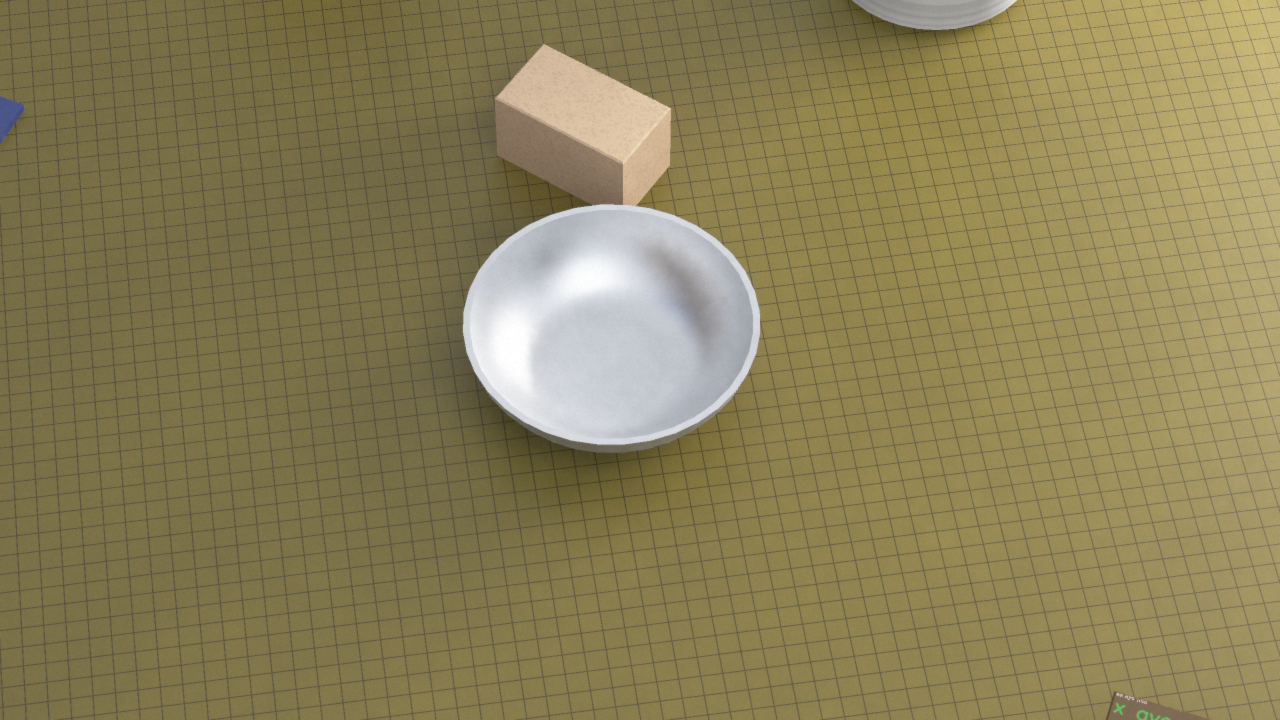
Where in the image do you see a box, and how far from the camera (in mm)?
(582, 130), 1480 mm

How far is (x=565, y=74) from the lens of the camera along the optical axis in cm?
149.9

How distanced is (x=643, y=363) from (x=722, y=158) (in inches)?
4.83

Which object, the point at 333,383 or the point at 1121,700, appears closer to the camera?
the point at 1121,700

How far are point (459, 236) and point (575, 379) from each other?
0.096 meters

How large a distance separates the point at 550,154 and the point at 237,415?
0.606 feet

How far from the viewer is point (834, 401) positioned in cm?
144.7

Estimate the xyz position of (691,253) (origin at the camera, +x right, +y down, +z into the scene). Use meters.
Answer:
(0.022, -0.046, 1.462)

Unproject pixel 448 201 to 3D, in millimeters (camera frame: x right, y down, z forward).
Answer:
(-86, -71, 1510)

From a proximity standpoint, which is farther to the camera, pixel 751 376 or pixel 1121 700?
pixel 751 376

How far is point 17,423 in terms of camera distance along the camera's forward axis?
1439mm

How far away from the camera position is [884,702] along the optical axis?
136.1 cm

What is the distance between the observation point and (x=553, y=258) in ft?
4.813

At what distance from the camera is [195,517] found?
141.1 cm

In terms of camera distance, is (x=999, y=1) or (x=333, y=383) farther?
(x=999, y=1)

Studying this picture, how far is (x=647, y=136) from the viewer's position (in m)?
1.480

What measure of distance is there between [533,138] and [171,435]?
21.0 centimetres

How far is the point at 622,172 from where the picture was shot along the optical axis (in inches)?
58.05
